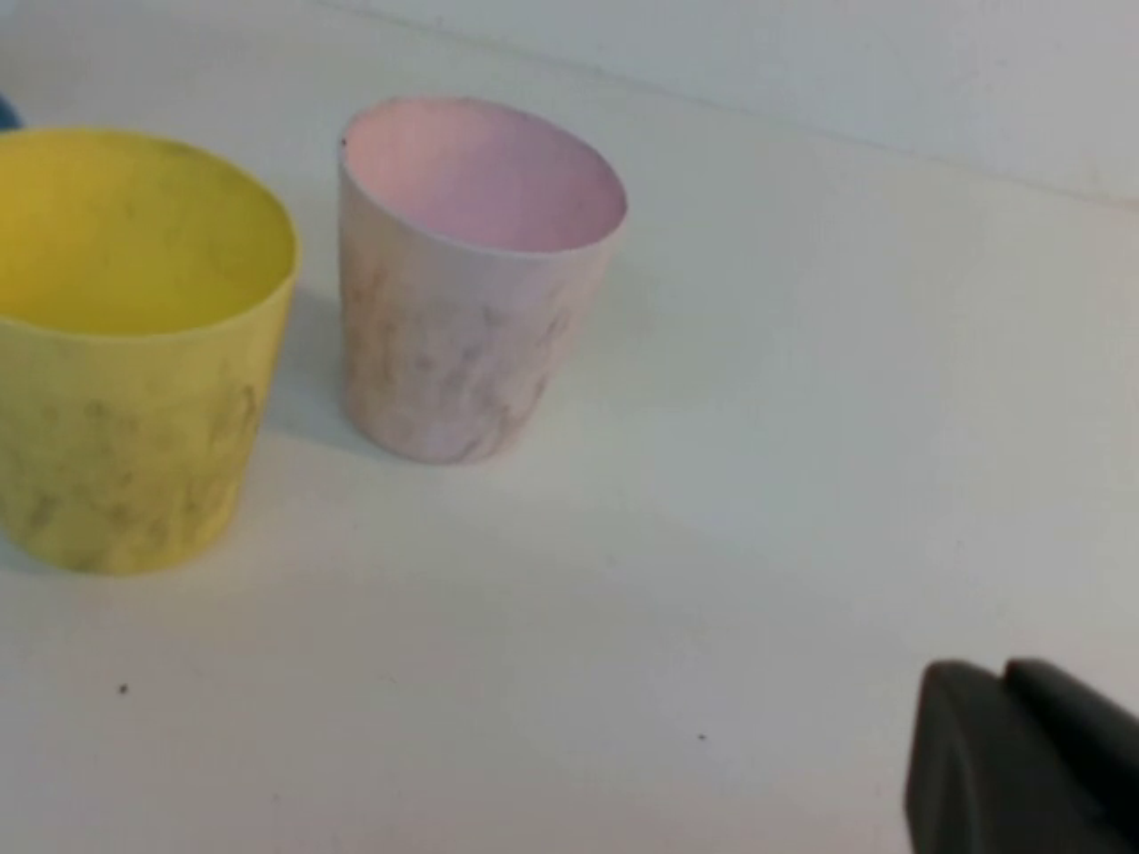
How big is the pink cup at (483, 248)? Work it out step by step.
Actual size ~ 10.5 cm
Opposite edges: (483, 102), (483, 458)
Size in the image = 458 - 102 = 356 px
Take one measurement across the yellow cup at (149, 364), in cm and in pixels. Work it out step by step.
Actual size ~ 10.4 cm
Opposite edges: (149, 137), (149, 568)
Size in the image = 568 - 137 = 431 px
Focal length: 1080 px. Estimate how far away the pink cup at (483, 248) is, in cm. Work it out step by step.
Depth = focal length * actual size / size in the image = 1080 * 10.5 / 356 = 31.9 cm
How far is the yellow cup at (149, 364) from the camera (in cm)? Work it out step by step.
Depth = focal length * actual size / size in the image = 1080 * 10.4 / 431 = 26.1 cm
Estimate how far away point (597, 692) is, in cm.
28.5
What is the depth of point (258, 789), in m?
0.240
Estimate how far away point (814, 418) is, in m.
0.404
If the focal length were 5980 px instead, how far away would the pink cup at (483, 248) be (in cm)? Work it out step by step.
Depth = focal length * actual size / size in the image = 5980 * 10.5 / 356 = 176.4 cm
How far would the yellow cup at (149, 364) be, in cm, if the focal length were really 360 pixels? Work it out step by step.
Depth = focal length * actual size / size in the image = 360 * 10.4 / 431 = 8.7 cm
